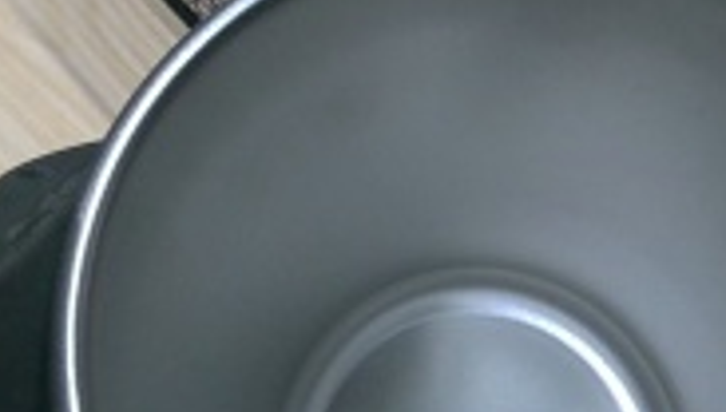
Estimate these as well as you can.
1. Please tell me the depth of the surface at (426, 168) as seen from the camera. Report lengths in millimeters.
100
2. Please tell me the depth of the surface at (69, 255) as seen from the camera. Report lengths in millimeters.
73
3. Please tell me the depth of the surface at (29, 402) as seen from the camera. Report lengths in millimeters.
73
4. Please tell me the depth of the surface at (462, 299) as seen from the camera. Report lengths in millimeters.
112
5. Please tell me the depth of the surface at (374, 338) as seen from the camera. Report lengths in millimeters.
110
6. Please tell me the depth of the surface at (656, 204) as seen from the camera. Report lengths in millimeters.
96
